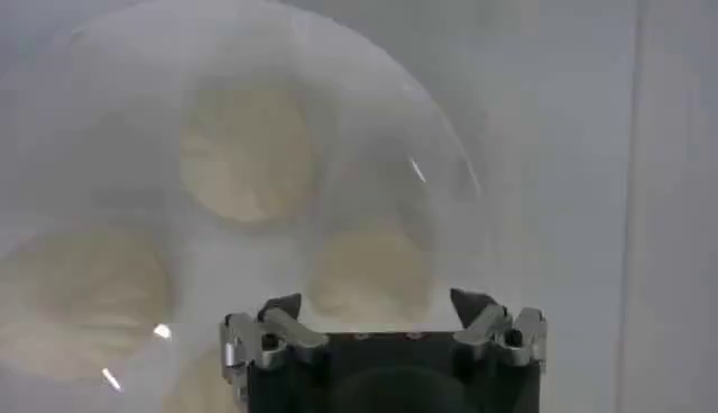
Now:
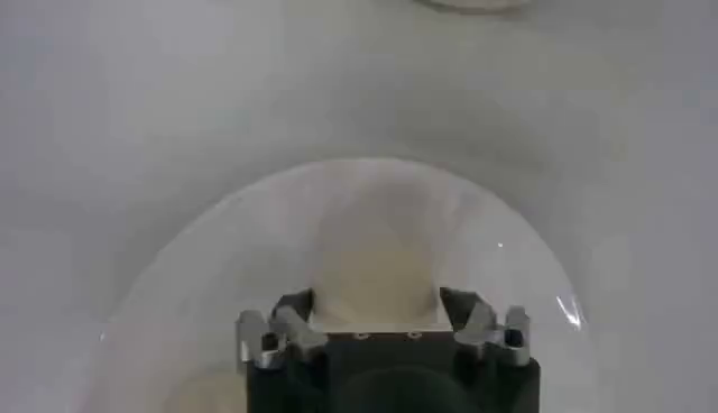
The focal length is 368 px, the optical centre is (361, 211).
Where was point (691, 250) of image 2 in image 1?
[584, 113]
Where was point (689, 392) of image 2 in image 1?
[584, 249]
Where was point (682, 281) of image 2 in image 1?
[576, 143]
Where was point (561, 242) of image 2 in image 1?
[450, 103]
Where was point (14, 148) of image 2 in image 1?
out of view
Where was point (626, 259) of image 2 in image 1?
[519, 121]
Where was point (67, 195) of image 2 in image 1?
out of view
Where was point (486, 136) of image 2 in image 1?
out of view
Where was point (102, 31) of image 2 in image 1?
out of view
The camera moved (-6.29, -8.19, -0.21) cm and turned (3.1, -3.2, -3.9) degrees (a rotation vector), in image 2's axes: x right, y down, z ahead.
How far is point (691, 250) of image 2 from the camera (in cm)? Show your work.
Match in image 1: (584, 113)
Lens distortion: small
Without the rotation = (584, 113) rotated by (-3.1, 3.2, 3.9) degrees = (616, 147)
Shift in y = 147 - 250 = -103 px
Pixels from centre = 147 - 211 = -64 px
Depth = (focal length * move down - pixels from centre * move ahead) / shift = (368 * (-8.19) - (-64) * (-0.21)) / (-103) = (-3013.92 - 13.44) / (-103) = -3027.36 / (-103) = 29.4 cm
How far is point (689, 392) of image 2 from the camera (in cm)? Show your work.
Match in image 1: (584, 249)
Lens distortion: small
Without the rotation = (584, 249) rotated by (-3.1, 3.2, 3.9) degrees = (611, 288)
Shift in y = 288 - 392 = -104 px
Pixels from centre = 288 - 211 = 77 px
Depth = (focal length * move down - pixels from centre * move ahead) / shift = (368 * (-8.19) - 77 * (-0.21)) / (-104) = (-3013.92 - (-16.17)) / (-104) = -2997.75 / (-104) = 28.8 cm
